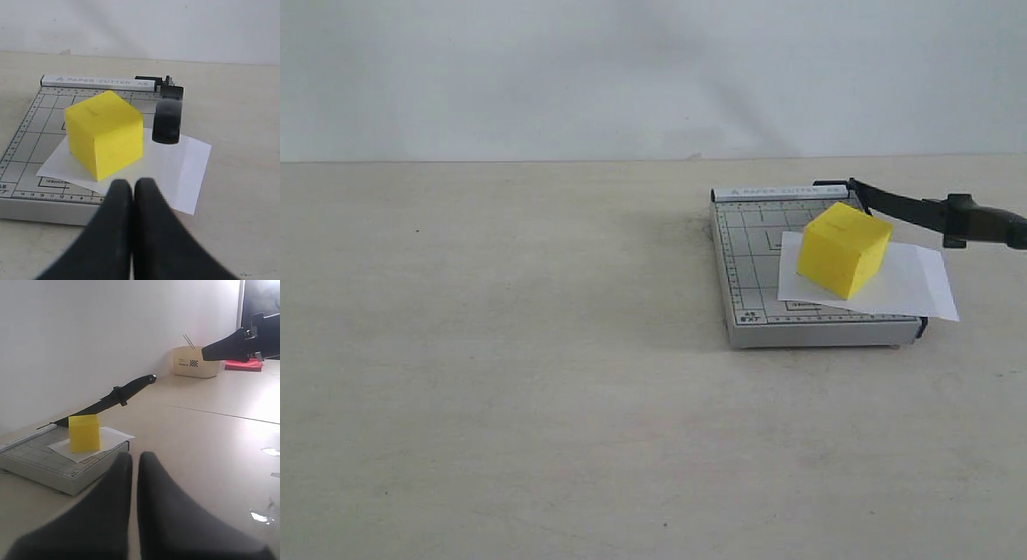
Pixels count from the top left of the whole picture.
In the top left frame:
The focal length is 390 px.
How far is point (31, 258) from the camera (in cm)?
38.5
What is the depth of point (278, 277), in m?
0.368
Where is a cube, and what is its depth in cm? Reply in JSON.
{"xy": [105, 134], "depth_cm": 39.1}
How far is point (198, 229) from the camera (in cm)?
41.0
